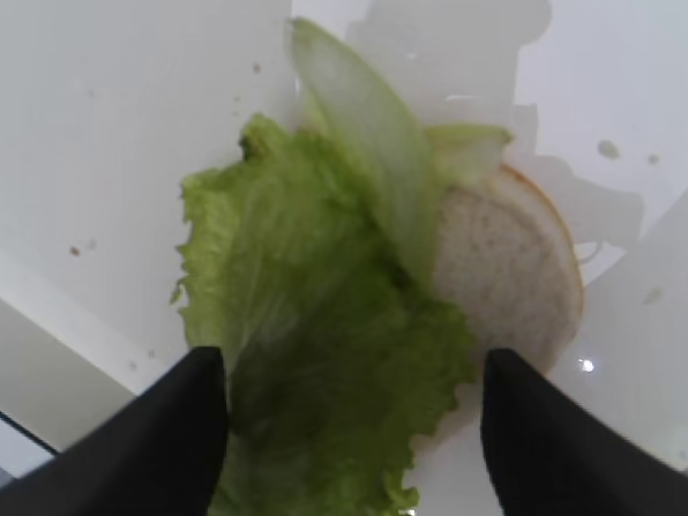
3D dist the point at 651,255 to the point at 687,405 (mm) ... 44
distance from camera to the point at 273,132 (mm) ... 115
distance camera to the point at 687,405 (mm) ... 147
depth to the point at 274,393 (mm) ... 126
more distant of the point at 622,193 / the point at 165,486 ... point at 622,193
